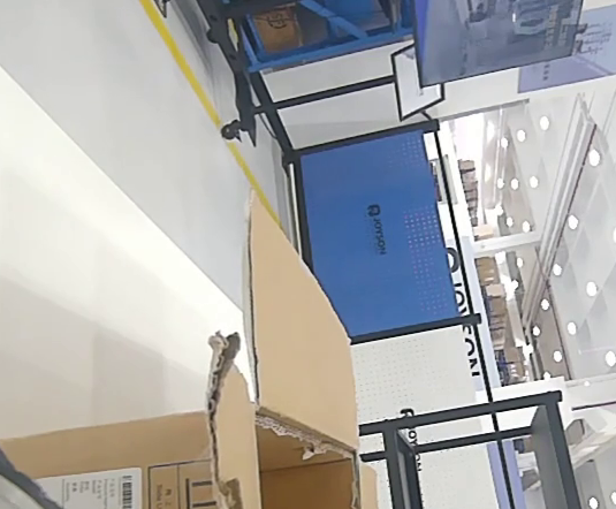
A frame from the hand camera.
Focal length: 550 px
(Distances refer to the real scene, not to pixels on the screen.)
Length of the straight line joining the spot at (456, 90) and the spot at (279, 152)? No need to be exact.
Approximately 1.3 m
What's the spatial distance between the spot at (13, 227) and the spot at (463, 100)? No need to be exact.
Approximately 3.8 m
What's the camera's distance to the spot at (13, 227)? No need to be exact.
Approximately 0.4 m
is the spot at (279, 152) more distant from the lens than the spot at (514, 47)
Yes
Roughly how far is the spot at (401, 235) from the spot at (432, 470) in the actual scene? No need to be exact.
Approximately 1.6 m
Find the depth of the spot at (456, 90). No need to be exact.
Approximately 3.7 m
